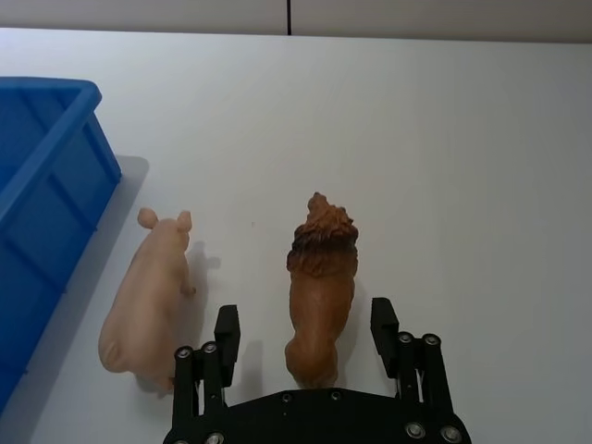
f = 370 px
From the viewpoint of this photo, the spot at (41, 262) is 19.4 centimeters away.
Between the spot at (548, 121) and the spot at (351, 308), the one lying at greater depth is the spot at (548, 121).
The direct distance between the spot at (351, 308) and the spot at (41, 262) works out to 17.2 centimeters.
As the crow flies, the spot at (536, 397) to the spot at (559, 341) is 3.6 centimeters.
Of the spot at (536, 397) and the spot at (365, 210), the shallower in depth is the spot at (536, 397).
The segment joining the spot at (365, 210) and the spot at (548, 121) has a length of 20.1 centimeters.
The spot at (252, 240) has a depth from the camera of 24.0 centimeters.
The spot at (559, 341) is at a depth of 19.3 centimeters.
